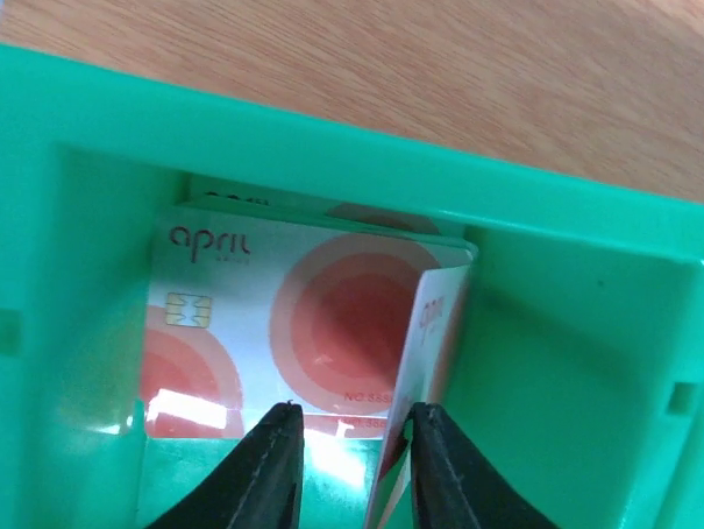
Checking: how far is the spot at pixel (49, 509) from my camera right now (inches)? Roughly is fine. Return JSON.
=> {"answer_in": 3}
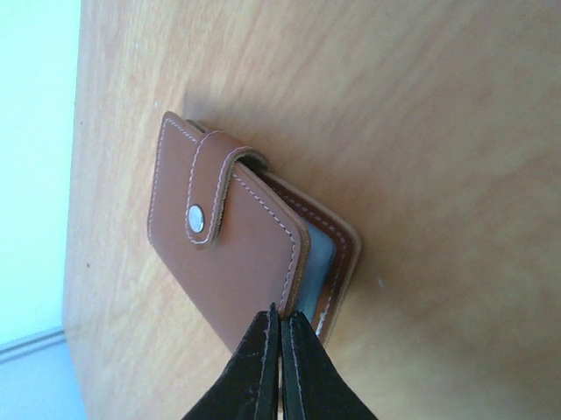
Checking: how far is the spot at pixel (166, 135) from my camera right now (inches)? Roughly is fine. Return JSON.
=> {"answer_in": 6}
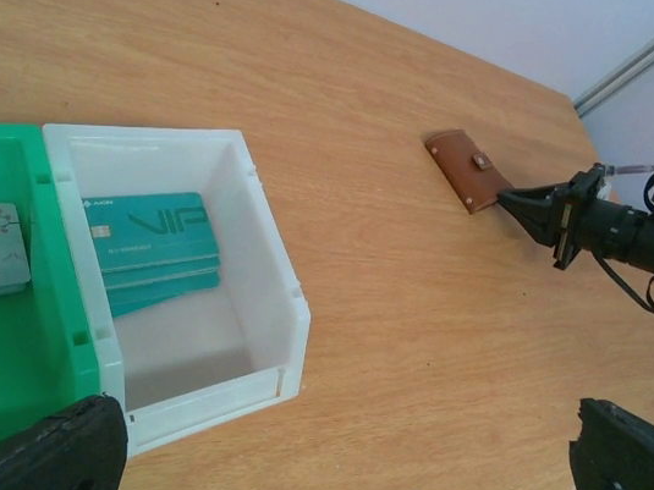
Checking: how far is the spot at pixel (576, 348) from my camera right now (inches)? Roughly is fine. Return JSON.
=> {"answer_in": 21}
